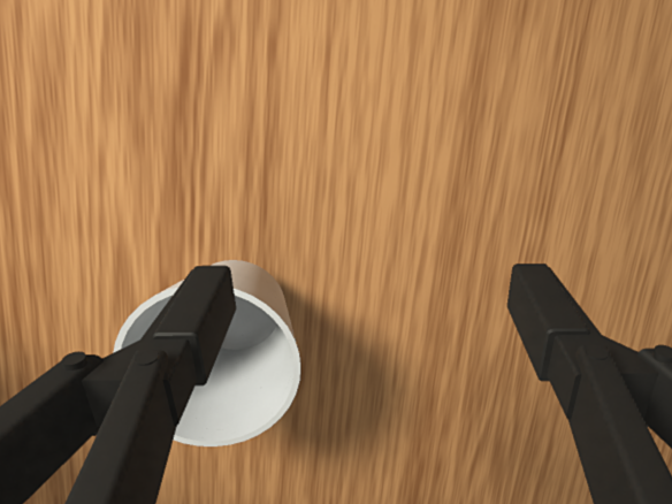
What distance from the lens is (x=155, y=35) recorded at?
28.7 centimetres

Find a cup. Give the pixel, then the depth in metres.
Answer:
[242, 365], 0.321 metres

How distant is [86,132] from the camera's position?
0.987ft

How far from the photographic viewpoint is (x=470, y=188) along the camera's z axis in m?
0.312

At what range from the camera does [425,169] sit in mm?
309

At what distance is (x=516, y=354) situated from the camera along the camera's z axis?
34.6 centimetres

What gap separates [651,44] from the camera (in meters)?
0.289

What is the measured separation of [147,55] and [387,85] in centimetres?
13.0

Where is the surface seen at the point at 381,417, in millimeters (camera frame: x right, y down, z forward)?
(32, 115, 357)

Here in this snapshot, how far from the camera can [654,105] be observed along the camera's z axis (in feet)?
0.980

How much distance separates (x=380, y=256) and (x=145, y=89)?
163mm

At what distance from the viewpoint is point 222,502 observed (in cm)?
37.4

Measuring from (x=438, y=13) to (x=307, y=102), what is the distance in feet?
0.289

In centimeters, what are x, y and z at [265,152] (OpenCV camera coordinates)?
(-4.0, -5.8, 30.5)
